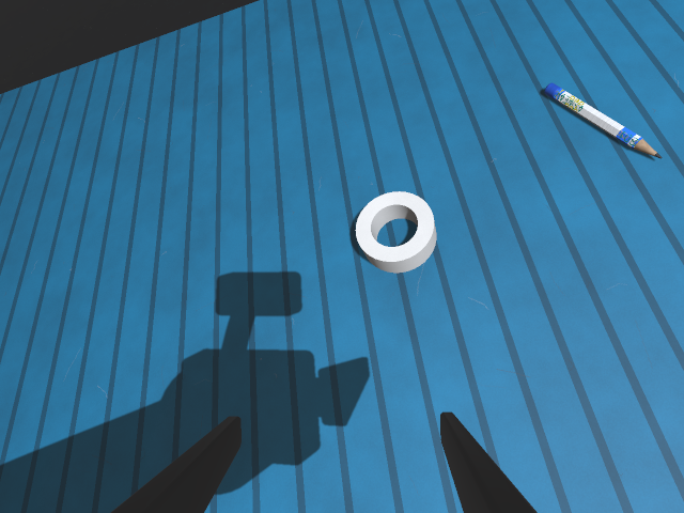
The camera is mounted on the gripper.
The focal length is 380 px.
Are the camera and the pencil at pixel 600,120 separated by more than 13 inches? Return JSON. Answer: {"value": false}
What's the range from the camera to the point at 241,457? Answer in inches. Return JSON. Answer: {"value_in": 9.5}
Which object has the greater depth, the point at 126,126 or the point at 655,423? Return JSON. Answer: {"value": "point at 126,126"}
What's the z-distance of the point at 364,437 from the camera? Answer in inches. Return JSON. Answer: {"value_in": 8.8}
